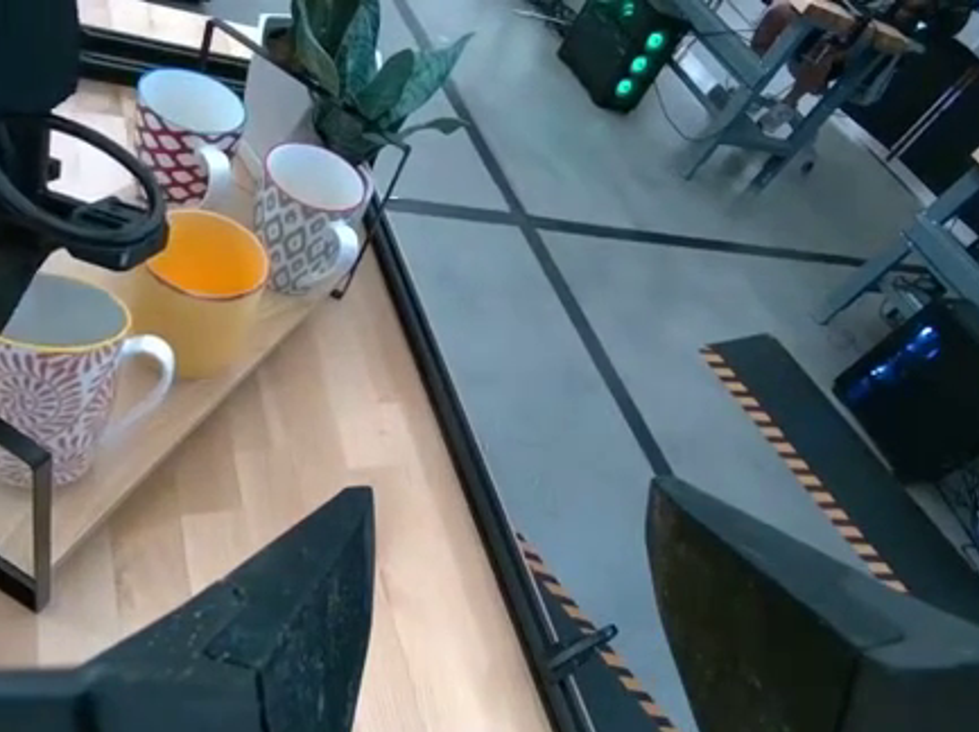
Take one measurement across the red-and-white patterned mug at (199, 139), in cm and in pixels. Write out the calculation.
Physical size: about 7.6 cm
Endpoints: (135, 135), (237, 142)
Apparent size = sqrt((237 - 135)^2 + (142 - 135)^2) = 102 px
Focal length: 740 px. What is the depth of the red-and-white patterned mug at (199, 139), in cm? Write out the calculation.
Depth = focal length * physical size / apparent size = 740 * 7.6 / 102 = 55.1 cm
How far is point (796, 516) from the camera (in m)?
2.059
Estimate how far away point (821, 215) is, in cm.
346.5
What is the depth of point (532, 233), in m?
2.394
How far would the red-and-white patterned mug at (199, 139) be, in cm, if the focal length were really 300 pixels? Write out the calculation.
Depth = focal length * physical size / apparent size = 300 * 7.6 / 102 = 22.4 cm
